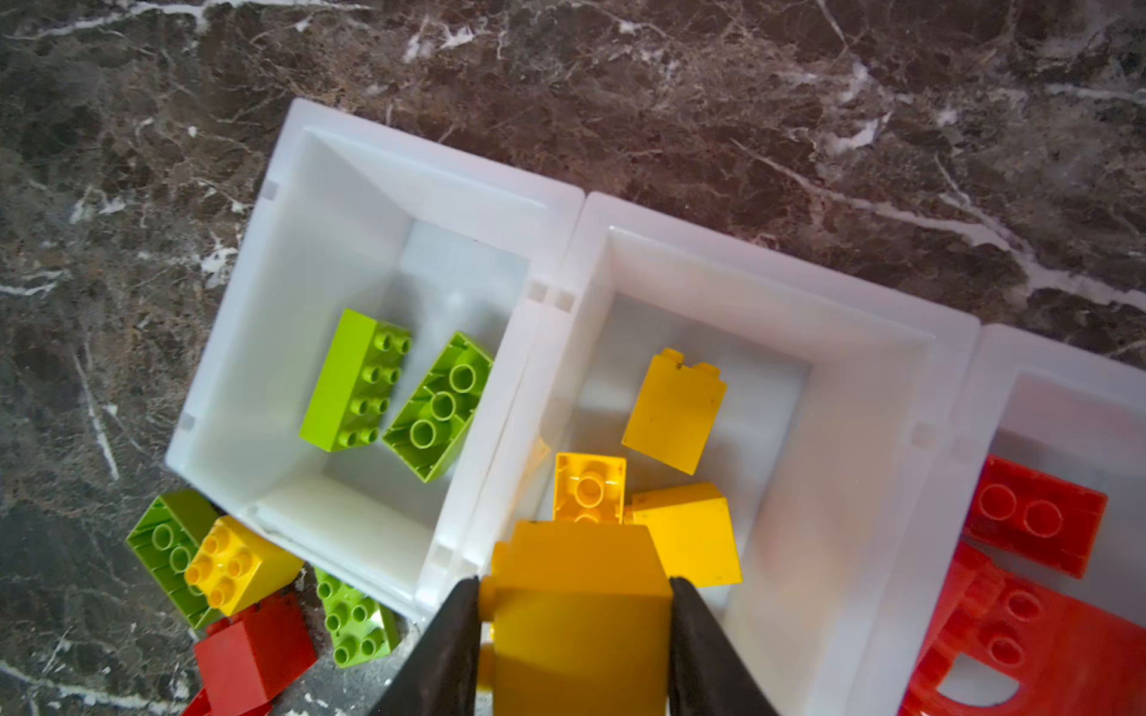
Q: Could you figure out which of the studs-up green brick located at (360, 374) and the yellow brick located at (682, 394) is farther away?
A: In terms of distance to the camera, between the studs-up green brick located at (360, 374) and the yellow brick located at (682, 394) the larger belongs to the studs-up green brick.
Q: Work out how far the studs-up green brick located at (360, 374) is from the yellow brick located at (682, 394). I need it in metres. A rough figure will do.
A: The straight-line distance between the studs-up green brick located at (360, 374) and the yellow brick located at (682, 394) is 0.15 m.
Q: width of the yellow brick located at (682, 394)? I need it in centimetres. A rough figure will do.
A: The true width of the yellow brick located at (682, 394) is 3 cm.
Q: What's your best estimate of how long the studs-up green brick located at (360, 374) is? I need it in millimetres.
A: The longest visible dimension of the studs-up green brick located at (360, 374) is 62 mm.
